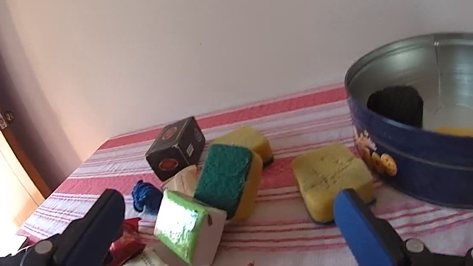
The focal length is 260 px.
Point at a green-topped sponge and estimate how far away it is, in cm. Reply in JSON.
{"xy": [229, 179], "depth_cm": 22.9}
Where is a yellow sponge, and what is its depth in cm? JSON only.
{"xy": [324, 171], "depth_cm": 20.5}
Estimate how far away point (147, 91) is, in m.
0.565
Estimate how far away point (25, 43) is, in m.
0.609
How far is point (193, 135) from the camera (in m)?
0.379
